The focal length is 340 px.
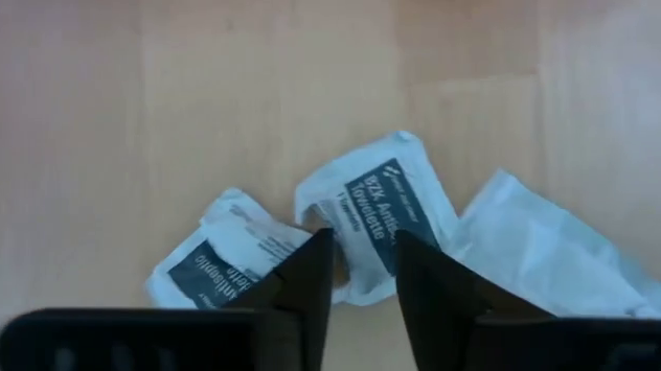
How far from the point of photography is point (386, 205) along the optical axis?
113 mm

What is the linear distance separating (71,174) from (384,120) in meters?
0.125

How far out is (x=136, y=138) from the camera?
0.434ft

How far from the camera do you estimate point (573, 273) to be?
0.374 ft

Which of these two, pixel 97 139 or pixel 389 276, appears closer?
pixel 389 276

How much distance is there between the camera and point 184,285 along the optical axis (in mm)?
124

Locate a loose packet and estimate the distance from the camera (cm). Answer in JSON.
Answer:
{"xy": [377, 206], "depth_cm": 11.3}

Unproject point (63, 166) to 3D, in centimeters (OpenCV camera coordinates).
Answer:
(-10.7, -0.7, 13.5)

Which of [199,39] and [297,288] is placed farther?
[199,39]

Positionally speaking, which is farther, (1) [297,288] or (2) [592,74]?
(2) [592,74]

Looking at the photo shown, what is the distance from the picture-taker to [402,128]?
12.5cm

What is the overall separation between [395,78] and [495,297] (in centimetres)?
8.6

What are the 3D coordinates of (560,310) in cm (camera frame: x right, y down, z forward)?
(7.8, 4.3, 11.4)

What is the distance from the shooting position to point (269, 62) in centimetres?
12.8

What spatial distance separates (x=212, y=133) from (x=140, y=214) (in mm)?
43

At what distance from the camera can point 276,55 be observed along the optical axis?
0.420 ft

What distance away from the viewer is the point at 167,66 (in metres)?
0.132

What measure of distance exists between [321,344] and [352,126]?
75 millimetres
